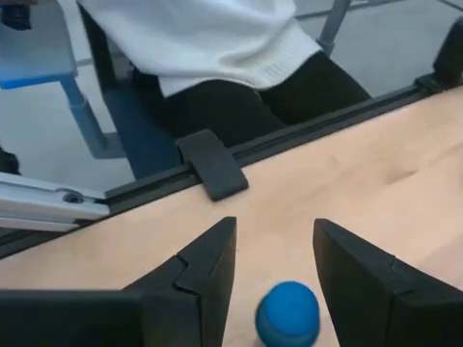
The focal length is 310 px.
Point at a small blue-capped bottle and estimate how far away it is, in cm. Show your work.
Position in the image: (287, 323)
Edges: (256, 314), (318, 314)
Span in the image = 318 − 256 = 62 px
Physical span ≈ 1.8 cm
Distance from the camera = focal length × physical span ÷ span in the image = 310 × 1.8 ÷ 62 = 9.0 cm
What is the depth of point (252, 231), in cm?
17.6
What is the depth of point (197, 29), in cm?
53.4
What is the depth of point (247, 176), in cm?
20.4
